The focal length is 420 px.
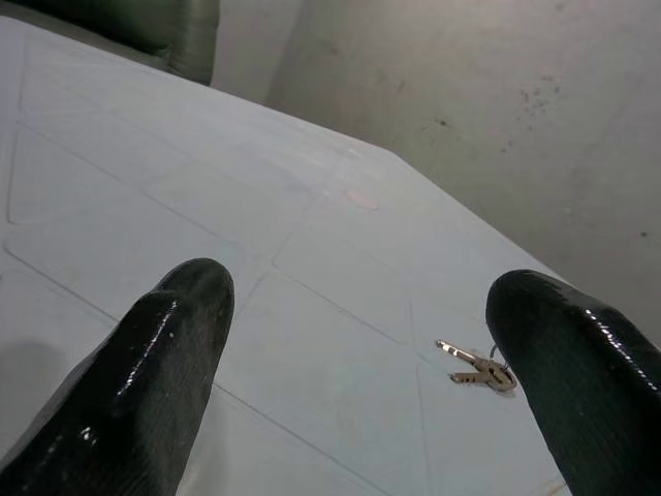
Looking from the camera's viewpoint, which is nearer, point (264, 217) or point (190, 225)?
point (190, 225)

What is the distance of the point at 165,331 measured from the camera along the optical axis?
0.222 feet

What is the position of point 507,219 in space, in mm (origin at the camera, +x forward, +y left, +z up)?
(947, -392, 72)

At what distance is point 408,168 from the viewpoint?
86.9 cm

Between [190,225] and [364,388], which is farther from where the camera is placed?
[190,225]

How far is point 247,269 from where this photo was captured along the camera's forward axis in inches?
10.31

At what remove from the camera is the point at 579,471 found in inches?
2.83

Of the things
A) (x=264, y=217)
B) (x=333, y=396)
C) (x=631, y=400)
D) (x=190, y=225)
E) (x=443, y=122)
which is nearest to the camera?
(x=631, y=400)

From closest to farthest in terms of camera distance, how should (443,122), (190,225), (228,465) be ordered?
(228,465) < (190,225) < (443,122)

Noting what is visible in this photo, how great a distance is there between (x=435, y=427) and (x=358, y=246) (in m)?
0.193

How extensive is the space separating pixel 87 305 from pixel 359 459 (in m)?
0.135

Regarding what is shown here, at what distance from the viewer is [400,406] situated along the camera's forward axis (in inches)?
8.47

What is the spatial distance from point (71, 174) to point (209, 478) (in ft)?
0.724

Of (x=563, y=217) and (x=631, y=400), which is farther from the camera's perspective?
(x=563, y=217)

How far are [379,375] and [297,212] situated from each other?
0.646 feet

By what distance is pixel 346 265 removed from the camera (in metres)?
0.335

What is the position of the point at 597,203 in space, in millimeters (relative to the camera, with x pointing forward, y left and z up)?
(855, -541, 100)

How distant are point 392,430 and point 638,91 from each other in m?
0.942

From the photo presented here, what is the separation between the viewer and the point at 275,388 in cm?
18.7

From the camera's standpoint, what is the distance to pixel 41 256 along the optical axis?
0.629 feet

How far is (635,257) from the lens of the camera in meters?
0.826

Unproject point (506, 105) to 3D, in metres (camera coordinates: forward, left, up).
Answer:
(0.961, -0.396, 0.338)

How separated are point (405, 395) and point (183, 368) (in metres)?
0.176
